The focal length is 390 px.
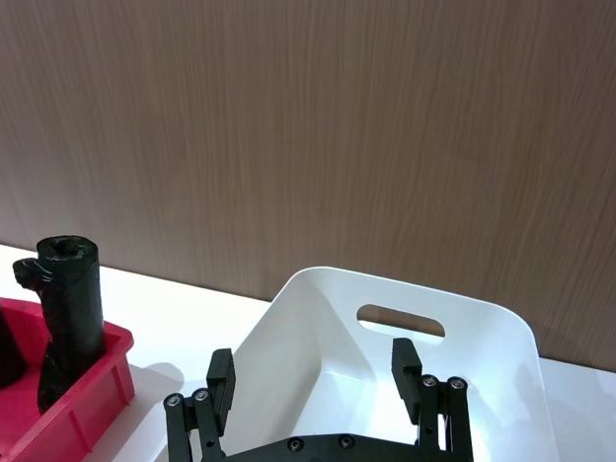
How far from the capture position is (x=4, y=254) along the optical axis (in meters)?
0.579

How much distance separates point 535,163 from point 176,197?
378mm

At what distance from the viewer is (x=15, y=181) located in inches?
20.94

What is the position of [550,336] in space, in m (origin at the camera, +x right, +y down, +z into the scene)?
(0.255, 0.111, 0.406)

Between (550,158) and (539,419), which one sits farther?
(550,158)

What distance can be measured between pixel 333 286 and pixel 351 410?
117 millimetres

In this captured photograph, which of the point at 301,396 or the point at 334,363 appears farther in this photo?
the point at 334,363

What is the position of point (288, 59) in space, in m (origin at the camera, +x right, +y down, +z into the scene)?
(-0.018, -0.157, 0.356)

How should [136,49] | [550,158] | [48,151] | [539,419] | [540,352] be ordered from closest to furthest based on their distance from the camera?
1. [539,419]
2. [550,158]
3. [136,49]
4. [540,352]
5. [48,151]

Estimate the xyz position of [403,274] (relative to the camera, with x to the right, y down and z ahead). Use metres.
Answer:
(0.104, 0.048, 0.424)

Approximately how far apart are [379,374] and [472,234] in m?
0.165

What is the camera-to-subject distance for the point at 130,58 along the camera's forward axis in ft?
1.312

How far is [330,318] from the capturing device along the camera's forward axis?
14.71 inches

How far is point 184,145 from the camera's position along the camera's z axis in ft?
1.407

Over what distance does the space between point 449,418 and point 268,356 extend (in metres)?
0.203

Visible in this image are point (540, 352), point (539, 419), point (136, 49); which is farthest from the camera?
point (540, 352)

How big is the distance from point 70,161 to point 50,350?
27.6 centimetres

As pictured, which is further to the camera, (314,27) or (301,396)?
(301,396)

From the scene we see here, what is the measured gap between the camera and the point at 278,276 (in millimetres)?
475

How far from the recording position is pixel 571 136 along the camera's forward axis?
0.318m

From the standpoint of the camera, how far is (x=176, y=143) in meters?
0.431

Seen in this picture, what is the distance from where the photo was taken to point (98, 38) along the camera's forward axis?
400 mm

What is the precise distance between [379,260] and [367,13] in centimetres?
23.7
